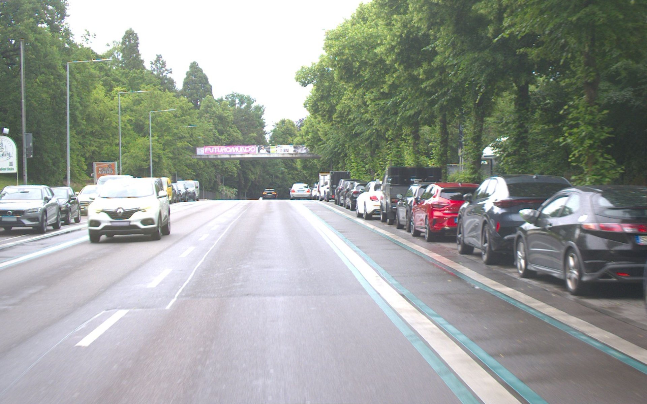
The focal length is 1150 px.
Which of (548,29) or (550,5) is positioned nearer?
(550,5)

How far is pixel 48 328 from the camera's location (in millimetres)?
12370

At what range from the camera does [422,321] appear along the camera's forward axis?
12.4 metres

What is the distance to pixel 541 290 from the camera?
51.4 ft

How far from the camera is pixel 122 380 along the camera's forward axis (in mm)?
8868

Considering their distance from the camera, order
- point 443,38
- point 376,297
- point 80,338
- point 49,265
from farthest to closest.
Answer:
point 443,38 → point 49,265 → point 376,297 → point 80,338

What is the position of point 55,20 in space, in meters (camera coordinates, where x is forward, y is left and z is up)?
(79.77, 18.34, 12.22)

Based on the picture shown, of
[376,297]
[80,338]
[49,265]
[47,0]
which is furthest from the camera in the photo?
[47,0]

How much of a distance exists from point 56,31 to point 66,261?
55.1 metres

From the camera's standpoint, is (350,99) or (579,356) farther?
(350,99)

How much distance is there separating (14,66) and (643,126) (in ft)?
155

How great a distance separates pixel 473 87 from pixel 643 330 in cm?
3009

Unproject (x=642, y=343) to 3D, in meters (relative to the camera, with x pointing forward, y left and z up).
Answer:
(10.78, -3.00, -1.35)

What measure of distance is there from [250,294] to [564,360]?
6.63m

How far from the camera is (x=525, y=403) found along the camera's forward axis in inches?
311

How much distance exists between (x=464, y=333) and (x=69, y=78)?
220ft

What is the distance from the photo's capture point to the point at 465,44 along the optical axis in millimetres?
35910

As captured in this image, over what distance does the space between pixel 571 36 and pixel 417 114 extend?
94.3 ft

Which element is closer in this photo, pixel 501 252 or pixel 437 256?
pixel 501 252

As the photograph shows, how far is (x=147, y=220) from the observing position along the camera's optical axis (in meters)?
29.4

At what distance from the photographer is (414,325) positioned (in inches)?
480

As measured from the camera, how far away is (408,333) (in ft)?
37.2

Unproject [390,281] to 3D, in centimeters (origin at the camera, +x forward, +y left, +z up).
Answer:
(1725, -103, -124)
